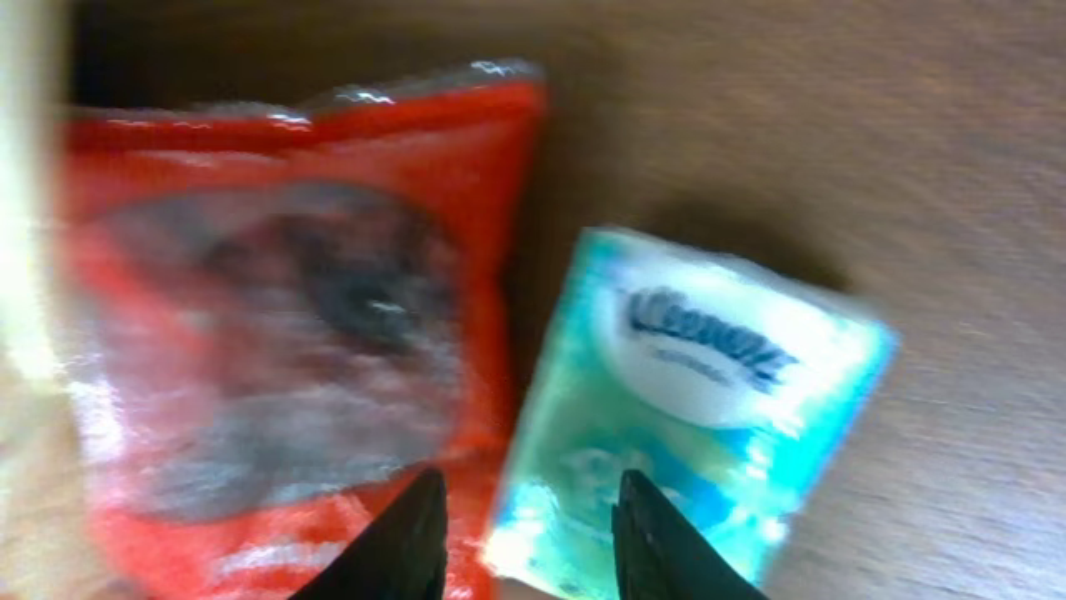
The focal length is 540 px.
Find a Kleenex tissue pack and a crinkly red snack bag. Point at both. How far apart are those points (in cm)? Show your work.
Kleenex tissue pack: at (692, 415), depth ≈ 9.0 cm
Crinkly red snack bag: at (285, 334), depth ≈ 11.2 cm
Gap across the image ≈ 7.9 cm
Depth gap = 11.2 − 9.0 = 2.2 cm
Straight-line distance = √(gap across the image² + depth gap²) = √(7.9² + 2.2²) = 8.2 cm
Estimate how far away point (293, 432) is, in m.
0.12
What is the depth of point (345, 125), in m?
0.11
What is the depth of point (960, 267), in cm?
10.0
